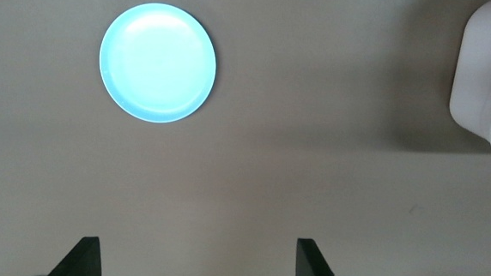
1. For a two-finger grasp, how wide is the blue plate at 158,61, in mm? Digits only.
182
